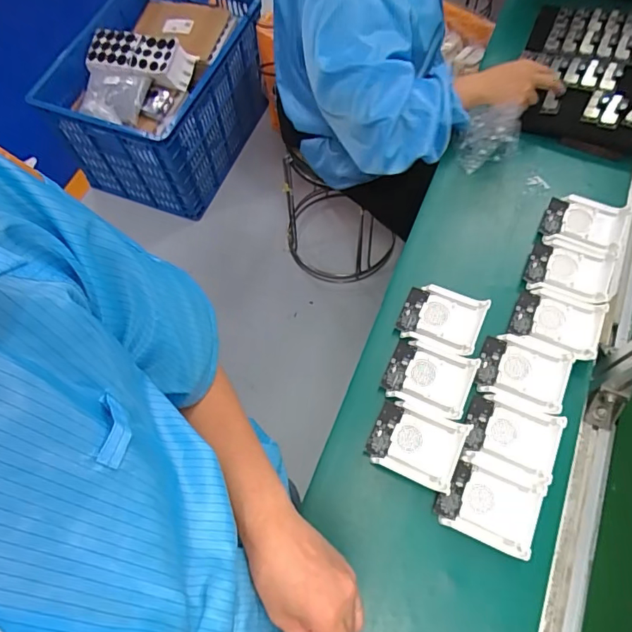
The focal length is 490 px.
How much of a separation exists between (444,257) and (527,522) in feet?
1.28

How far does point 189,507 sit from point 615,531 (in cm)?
65.3

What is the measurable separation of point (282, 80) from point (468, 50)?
2.856 ft

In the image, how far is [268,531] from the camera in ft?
1.27

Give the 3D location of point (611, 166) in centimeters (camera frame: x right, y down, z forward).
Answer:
(51.5, -26.0, 85.3)

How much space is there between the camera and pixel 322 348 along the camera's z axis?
1525 mm

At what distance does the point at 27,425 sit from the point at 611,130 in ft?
3.25

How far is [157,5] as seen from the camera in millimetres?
1831

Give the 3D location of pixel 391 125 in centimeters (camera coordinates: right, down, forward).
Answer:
(12.6, -31.8, 81.9)

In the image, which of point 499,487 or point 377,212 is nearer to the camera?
point 499,487

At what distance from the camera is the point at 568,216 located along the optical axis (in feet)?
2.54

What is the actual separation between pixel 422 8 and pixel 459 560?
3.050 ft

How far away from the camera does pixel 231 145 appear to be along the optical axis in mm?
1897

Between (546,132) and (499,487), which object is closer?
(499,487)

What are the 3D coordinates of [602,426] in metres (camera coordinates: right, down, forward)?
(0.383, 0.148, 0.656)

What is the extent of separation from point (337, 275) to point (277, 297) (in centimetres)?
21.5

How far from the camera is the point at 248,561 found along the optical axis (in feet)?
1.27

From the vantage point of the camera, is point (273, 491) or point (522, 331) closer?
point (273, 491)

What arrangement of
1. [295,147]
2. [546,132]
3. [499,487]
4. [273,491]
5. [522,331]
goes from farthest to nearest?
[295,147], [546,132], [522,331], [499,487], [273,491]

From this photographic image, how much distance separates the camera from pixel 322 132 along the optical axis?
1.02 m

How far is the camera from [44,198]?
0.839ft

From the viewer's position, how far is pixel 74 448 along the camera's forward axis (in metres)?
0.22

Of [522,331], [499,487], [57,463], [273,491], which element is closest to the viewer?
[57,463]
